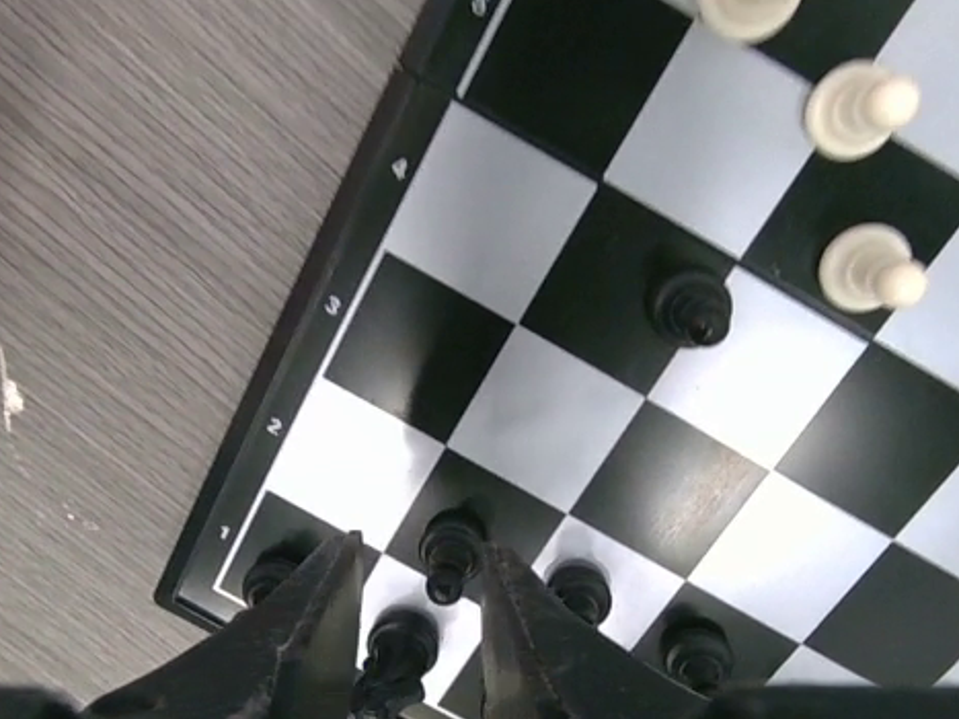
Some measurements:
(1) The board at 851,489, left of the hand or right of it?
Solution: right
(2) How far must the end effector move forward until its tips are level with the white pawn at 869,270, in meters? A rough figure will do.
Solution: ~0.04 meters
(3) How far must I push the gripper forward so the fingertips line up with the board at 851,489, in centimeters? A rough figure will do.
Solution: ~2 centimeters
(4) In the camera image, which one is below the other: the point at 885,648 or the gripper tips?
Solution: the point at 885,648
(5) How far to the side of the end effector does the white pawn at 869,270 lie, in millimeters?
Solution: right: 80 millimeters
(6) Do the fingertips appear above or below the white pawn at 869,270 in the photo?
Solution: below
